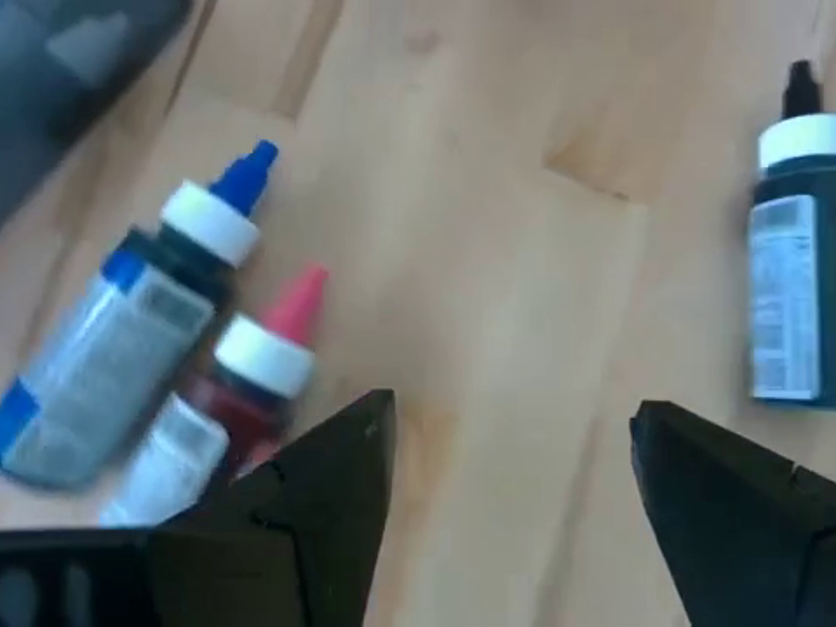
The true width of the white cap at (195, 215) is 1.4cm.
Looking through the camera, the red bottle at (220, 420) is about 15.5cm away.
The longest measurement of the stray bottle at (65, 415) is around 11.8cm.
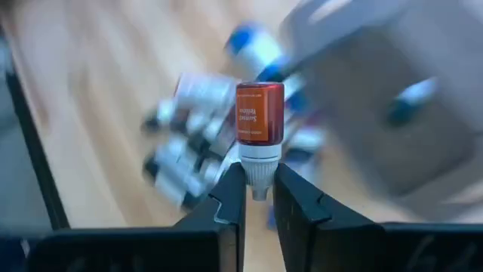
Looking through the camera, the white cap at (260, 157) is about 9.4cm away.
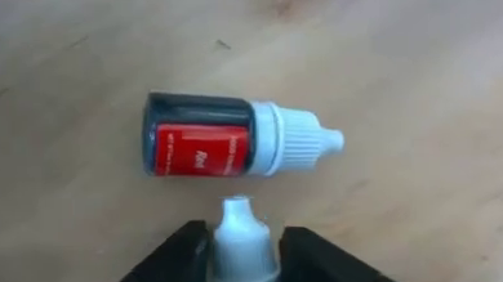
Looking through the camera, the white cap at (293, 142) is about 8.6cm away.
